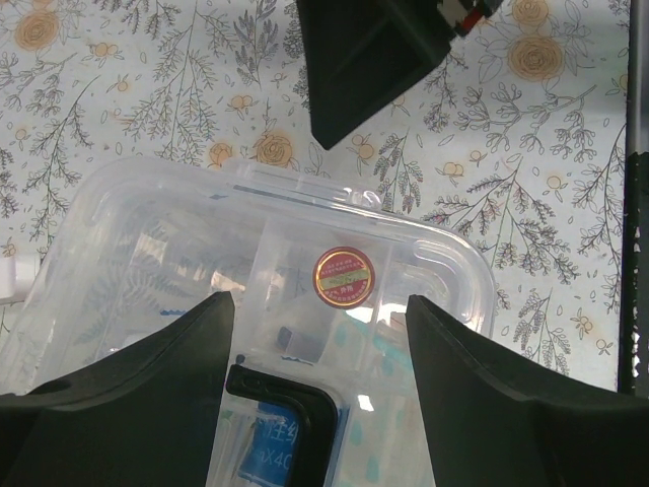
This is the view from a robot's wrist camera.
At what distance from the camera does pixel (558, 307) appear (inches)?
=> About 10.8 in.
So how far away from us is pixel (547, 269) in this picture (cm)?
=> About 28.1 cm.
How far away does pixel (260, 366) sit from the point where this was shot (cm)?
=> About 14.9 cm.
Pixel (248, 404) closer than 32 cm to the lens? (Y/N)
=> Y.
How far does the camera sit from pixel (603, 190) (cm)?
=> About 28.9 cm.
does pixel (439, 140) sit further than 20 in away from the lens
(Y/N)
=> N.
